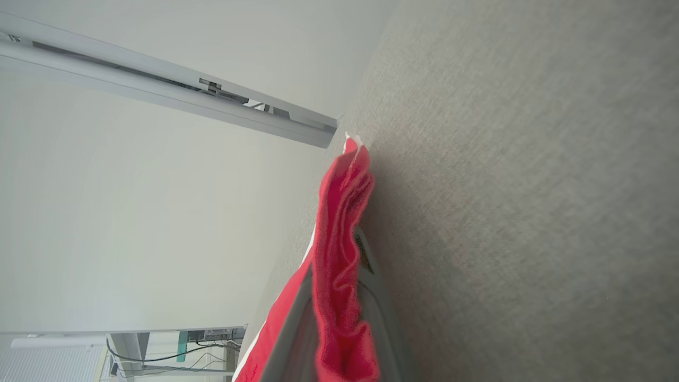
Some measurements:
Relative to pixel 449,245, how far back does pixel 390,147 sit (inches)?
=> 2.0 in.
Tell me the distance from the camera to pixel 538,94. Measure in inches.
=> Pixel 538,94 sits about 3.2 in away.
What's the z-distance of pixel 466,335 from the camera (inches)?
=> That's 3.6 in.
Pick the farther one: pixel 590,112 or pixel 194,188.
=> Pixel 194,188 is further away.
How far apart are pixel 549,243 and pixel 538,94 in real space, point to point (inches)?
=> Around 1.8 in, point to point.
